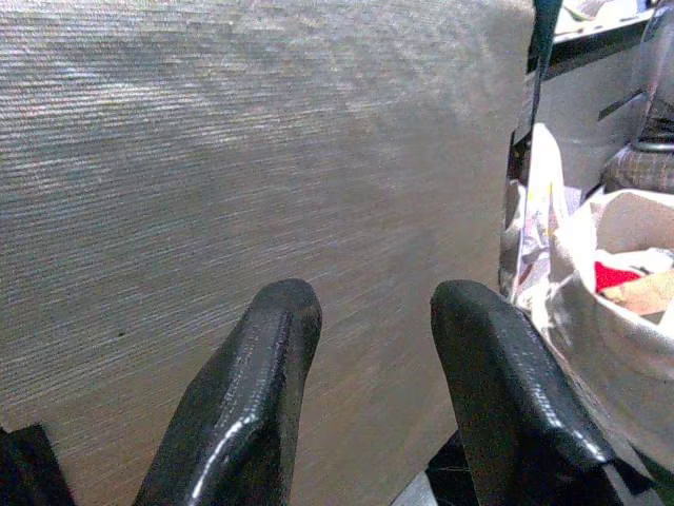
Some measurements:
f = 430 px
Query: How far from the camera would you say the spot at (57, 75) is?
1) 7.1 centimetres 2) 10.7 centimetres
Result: 2
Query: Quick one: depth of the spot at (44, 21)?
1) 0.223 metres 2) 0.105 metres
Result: 2
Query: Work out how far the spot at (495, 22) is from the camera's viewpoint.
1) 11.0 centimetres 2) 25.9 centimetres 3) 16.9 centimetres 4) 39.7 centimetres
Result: 2
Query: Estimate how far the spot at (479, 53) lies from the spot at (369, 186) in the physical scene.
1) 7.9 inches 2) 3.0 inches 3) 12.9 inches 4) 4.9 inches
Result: 4
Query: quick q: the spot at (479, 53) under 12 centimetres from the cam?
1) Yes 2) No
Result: 2
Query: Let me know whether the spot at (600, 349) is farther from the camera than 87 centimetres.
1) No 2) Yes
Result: 1
